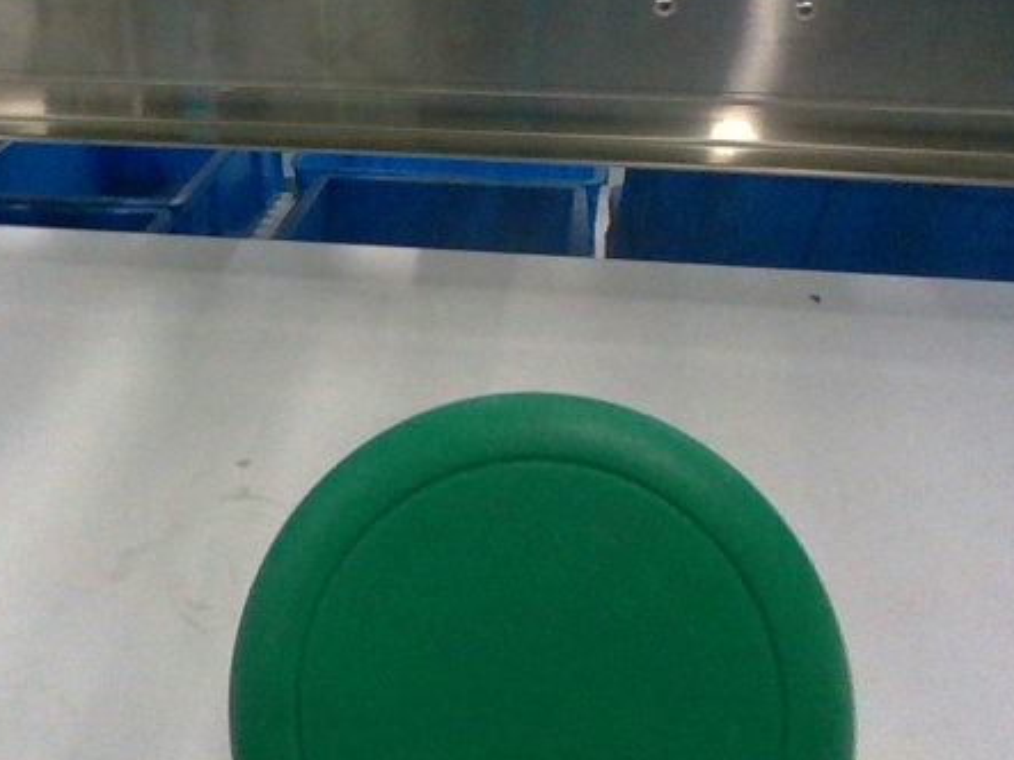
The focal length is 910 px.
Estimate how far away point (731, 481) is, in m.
0.064
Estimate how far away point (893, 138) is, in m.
0.383
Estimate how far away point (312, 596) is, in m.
0.064
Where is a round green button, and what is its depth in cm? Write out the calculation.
Position in the image: (541, 676)
Endpoints: (234, 660), (843, 660)
Span in the image = 843 - 234 = 609 px
Real span ~ 4.2 cm
Depth = focal length * real span / span in the image = 910 * 4.2 / 609 = 6.3 cm
